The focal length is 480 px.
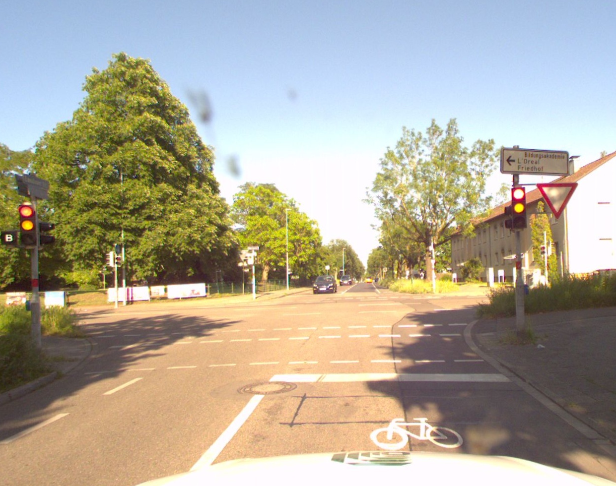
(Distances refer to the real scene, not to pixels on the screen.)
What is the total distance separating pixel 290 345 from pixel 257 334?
251 cm

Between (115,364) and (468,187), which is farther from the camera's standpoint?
(468,187)

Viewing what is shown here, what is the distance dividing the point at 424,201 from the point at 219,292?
631 inches

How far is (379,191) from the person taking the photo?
3828cm

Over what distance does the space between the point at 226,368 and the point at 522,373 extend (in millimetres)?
4653

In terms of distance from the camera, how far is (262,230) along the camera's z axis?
53.1m

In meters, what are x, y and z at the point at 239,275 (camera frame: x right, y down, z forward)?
(-5.82, 2.87, 42.98)

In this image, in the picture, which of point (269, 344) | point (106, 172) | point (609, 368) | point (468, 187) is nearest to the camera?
point (609, 368)

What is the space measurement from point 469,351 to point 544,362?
5.40 ft

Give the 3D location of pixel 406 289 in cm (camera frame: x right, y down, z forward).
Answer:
(732, 342, 3460)

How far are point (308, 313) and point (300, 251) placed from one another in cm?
3614

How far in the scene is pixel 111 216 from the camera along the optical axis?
3135cm

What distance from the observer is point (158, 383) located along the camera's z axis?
730 centimetres

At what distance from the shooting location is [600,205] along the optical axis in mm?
34747

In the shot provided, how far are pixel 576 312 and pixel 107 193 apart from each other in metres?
27.8

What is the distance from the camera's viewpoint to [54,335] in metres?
14.2

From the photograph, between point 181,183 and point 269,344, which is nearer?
point 269,344

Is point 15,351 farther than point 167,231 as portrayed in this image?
No

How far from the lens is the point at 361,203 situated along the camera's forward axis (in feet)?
128

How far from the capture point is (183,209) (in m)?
32.9

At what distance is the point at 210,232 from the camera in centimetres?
3013

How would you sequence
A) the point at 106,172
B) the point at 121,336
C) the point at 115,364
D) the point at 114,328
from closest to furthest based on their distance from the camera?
1. the point at 115,364
2. the point at 121,336
3. the point at 114,328
4. the point at 106,172

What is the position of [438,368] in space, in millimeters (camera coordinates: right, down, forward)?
(2040, 1940, 7226)
